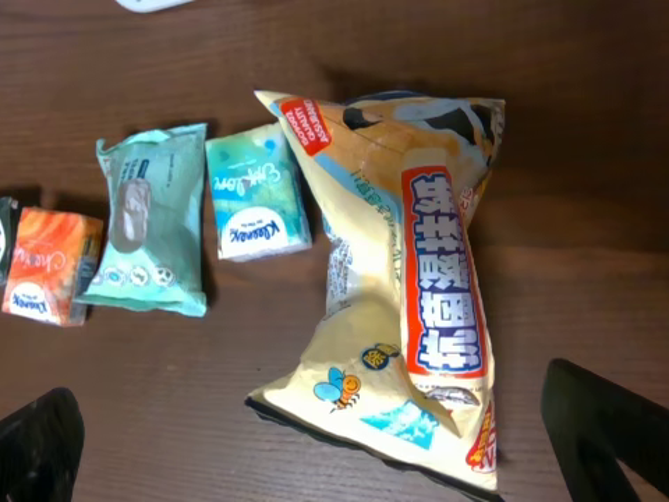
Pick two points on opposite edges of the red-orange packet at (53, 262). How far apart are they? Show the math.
True span ~ 7.1 cm
Endpoints: (42, 320), (64, 212)
Apparent span = sqrt((64 - 42)**2 + (320 - 212)**2) = 110 px
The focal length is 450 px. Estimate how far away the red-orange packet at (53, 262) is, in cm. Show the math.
Depth = focal length * true span / apparent span = 450 * 7.1 / 110 = 29.0 cm
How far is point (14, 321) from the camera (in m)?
0.33
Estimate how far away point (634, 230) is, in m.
0.23
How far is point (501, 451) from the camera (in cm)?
23.4
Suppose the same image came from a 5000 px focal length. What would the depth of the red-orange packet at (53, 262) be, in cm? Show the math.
Depth = focal length * true span / apparent span = 5000 * 7.1 / 110 = 322.7 cm
